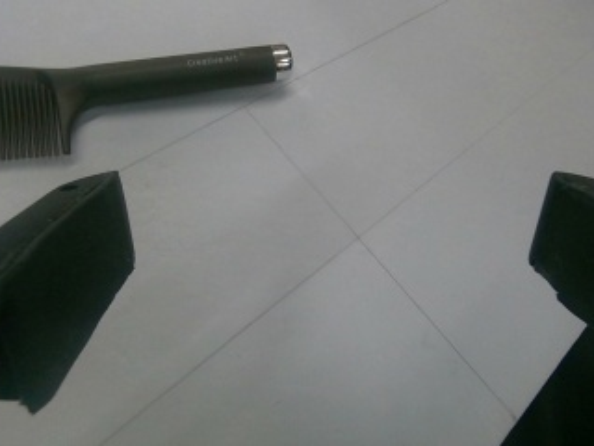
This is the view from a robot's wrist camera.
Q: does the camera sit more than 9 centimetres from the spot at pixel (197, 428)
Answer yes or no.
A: yes
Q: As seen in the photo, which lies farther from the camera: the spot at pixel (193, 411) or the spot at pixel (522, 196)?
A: The spot at pixel (522, 196) is more distant.
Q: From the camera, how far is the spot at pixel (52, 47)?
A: That's 20.8 centimetres.
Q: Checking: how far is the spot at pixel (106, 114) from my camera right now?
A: About 19.9 centimetres from the camera.
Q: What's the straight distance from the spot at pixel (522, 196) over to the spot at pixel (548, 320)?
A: Estimated: 7.0 centimetres.
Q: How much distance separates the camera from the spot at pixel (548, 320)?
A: Roughly 19.9 centimetres from the viewpoint.
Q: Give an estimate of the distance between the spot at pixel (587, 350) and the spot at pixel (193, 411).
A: Roughly 19.0 centimetres in a straight line.
